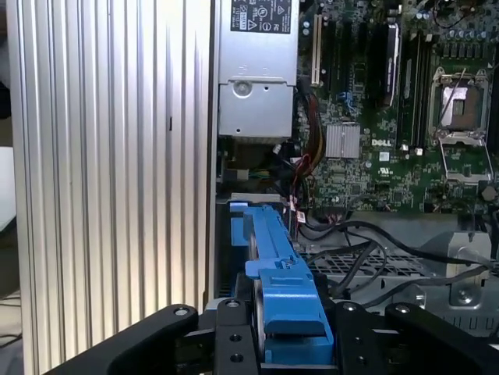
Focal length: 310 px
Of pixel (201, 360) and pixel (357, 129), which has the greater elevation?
pixel (201, 360)
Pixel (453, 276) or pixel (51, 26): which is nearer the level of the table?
pixel (51, 26)
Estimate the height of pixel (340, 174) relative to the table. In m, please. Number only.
0.021
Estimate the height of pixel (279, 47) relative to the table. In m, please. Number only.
0.171
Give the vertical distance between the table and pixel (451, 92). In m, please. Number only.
0.018
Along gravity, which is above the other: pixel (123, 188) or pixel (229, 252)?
pixel (229, 252)
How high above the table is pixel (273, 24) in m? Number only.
0.172
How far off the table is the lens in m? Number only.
0.441
